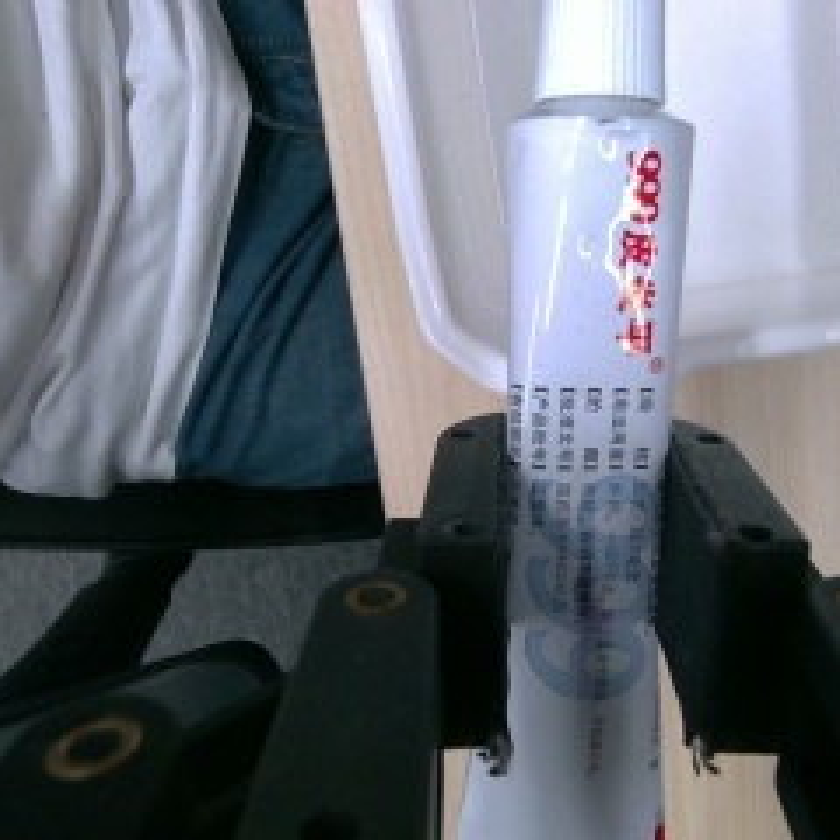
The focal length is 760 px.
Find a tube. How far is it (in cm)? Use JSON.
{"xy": [600, 148], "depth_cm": 8.5}
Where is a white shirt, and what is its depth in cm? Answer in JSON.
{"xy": [5, 138], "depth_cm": 26.7}
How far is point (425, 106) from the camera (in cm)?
27.0
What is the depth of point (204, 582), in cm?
111.2
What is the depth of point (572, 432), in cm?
9.2
